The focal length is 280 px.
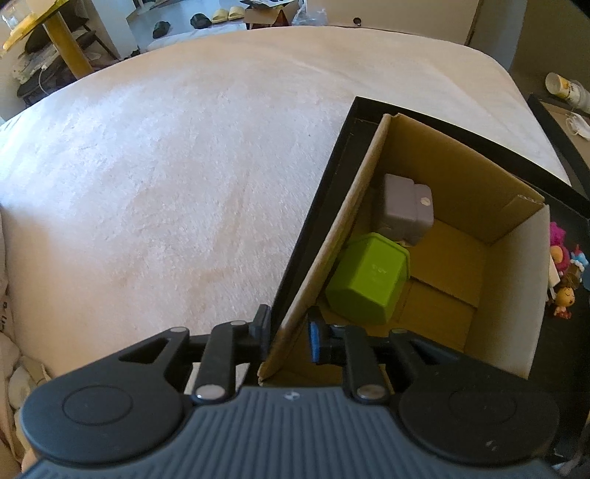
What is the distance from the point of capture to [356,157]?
25.8 cm

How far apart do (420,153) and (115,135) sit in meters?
0.380

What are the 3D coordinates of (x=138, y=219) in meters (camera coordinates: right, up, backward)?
(-0.157, 0.028, -0.248)

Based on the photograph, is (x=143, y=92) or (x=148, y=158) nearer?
(x=148, y=158)

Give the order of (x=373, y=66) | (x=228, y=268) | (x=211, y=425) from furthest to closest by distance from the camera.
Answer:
1. (x=373, y=66)
2. (x=228, y=268)
3. (x=211, y=425)

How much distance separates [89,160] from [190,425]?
0.397 meters

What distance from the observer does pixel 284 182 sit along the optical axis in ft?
0.826

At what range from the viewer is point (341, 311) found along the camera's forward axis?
186 millimetres

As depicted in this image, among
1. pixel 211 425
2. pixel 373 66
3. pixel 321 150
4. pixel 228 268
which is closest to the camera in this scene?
pixel 211 425

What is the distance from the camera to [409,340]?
0.281 ft

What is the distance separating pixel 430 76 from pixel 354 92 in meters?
0.138

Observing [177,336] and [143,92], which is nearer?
[177,336]

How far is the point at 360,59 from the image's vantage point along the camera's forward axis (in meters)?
0.329

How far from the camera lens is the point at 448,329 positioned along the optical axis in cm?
18.3

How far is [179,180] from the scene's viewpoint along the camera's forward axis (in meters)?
0.263

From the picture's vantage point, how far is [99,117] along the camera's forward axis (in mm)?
334

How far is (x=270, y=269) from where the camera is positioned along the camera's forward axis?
0.220m

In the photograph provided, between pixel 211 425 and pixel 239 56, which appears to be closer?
pixel 211 425

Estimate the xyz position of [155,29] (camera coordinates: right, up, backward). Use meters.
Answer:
(-0.880, 1.400, -1.181)

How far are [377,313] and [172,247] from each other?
7.13 inches

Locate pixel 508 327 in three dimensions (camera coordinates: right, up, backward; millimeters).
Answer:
(145, -55, -135)

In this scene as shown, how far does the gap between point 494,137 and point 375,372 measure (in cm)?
35.7

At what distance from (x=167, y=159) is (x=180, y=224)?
0.305 ft
